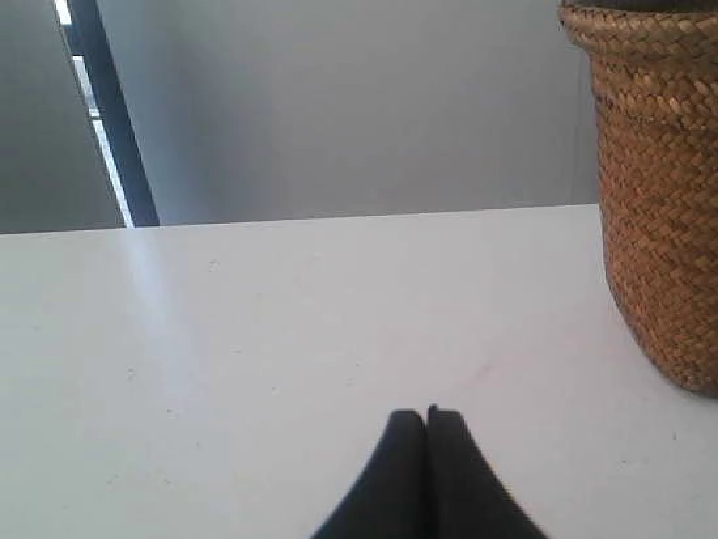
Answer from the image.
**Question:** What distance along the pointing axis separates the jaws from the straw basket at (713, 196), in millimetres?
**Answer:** 241

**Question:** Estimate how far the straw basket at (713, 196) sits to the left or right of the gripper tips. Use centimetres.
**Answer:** right by 15.8

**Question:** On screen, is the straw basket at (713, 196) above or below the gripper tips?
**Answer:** above

